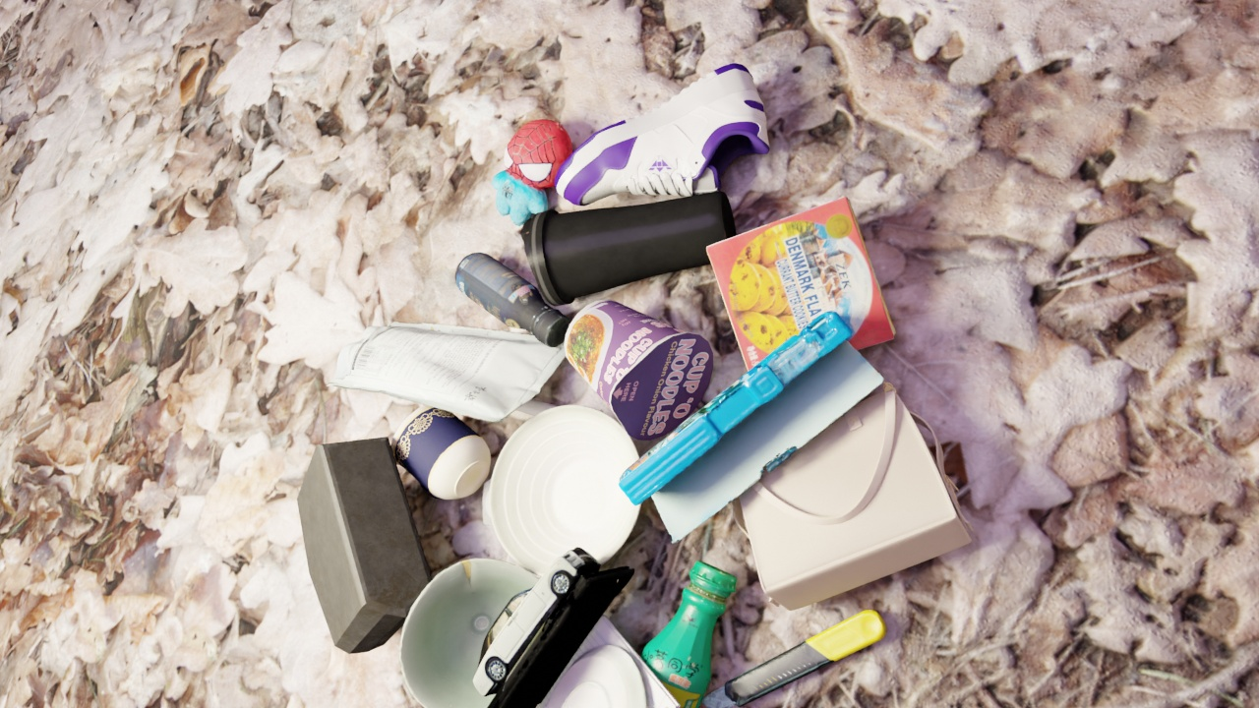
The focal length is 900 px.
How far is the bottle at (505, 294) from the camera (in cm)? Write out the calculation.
Edge pixels: (458, 264), (564, 337)
Real size ≈ 14.9 cm
Apparent size = sqrt((564 - 458)^2 + (337 - 264)^2) = 129 px
Distance from the camera = focal length * real size / apparent size = 900 * 14.9 / 129 = 104.0 cm
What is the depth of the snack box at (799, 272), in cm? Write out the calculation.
Edge pixels: (729, 318), (873, 269)
Real size ≈ 14.8 cm
Apparent size = sqrt((873 - 729)^2 + (318 - 269)^2) = 152 px
Distance from the camera = focal length * real size / apparent size = 900 * 14.8 / 152 = 87.6 cm
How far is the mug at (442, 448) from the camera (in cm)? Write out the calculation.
Edge pixels: (405, 419), (480, 488)
Real size ≈ 11.4 cm
Apparent size = sqrt((480 - 405)^2 + (488 - 419)^2) = 102 px
Distance from the camera = focal length * real size / apparent size = 900 * 11.4 / 102 = 100.6 cm
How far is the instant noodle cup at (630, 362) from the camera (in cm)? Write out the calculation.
Edge pixels: (587, 305), (683, 421)
Real size ≈ 15.4 cm
Apparent size = sqrt((683 - 587)^2 + (421 - 305)^2) = 151 px
Distance from the camera = focal length * real size / apparent size = 900 * 15.4 / 151 = 91.8 cm
